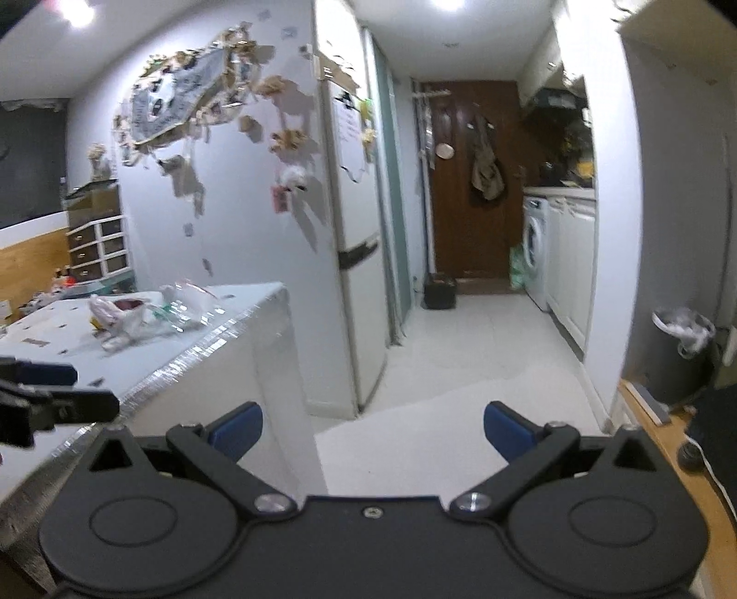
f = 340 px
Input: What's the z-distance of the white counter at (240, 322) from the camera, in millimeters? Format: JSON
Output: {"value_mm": 501}
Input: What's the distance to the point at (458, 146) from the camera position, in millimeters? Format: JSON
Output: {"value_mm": 2770}
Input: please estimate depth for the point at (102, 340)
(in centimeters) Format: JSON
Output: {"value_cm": 47.4}
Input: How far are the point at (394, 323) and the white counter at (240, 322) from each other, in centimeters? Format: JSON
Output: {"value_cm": 156.4}
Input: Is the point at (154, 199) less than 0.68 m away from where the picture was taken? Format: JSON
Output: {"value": false}
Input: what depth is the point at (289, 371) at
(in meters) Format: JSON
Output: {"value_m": 0.674}
